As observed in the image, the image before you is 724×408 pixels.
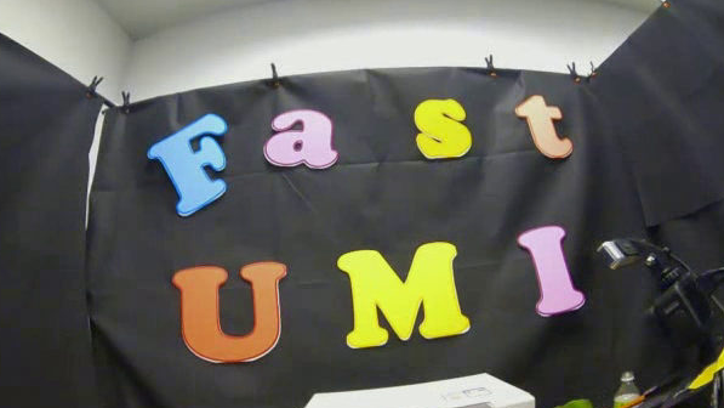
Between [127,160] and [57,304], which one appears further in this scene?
[127,160]

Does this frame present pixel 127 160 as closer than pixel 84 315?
No

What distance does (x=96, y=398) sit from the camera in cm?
69.7

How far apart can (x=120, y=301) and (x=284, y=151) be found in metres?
0.669

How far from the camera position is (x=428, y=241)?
1.030 meters

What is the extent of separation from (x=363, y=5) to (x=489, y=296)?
1.750 metres

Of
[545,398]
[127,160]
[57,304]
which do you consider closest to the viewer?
[57,304]

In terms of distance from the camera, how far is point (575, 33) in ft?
5.159

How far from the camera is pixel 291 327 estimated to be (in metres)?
0.904

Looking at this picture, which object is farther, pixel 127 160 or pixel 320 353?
pixel 127 160

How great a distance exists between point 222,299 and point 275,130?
587 mm

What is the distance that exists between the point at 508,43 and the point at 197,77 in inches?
56.65

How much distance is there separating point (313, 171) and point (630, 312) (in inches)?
41.71

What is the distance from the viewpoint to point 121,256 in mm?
910

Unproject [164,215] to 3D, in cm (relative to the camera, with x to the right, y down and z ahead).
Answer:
(-55.4, 2.1, 99.5)

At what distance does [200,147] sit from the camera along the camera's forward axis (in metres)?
1.098

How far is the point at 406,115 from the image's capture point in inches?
46.87

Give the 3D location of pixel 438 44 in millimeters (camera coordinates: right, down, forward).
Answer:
(341, -796, 1543)

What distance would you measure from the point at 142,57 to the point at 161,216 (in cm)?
140.7

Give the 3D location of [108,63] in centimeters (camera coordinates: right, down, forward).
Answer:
(-131.5, -93.7, 165.3)

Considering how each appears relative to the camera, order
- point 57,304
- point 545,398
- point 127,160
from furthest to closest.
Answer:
point 127,160, point 545,398, point 57,304

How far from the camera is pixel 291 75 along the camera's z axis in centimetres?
123.9

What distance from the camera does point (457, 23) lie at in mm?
1584
